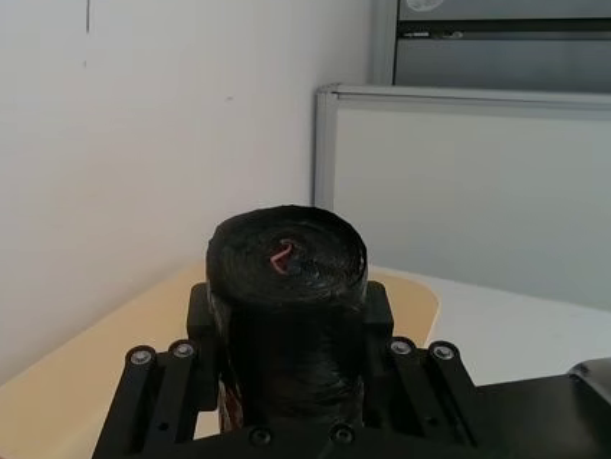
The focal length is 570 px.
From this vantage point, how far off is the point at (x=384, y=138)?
Looks like 79.4 centimetres.

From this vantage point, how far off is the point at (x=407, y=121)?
Looks like 77.8 centimetres.

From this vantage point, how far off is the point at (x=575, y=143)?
Looks like 71.9 centimetres.

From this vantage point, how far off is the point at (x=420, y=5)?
Looks like 90.3 centimetres.

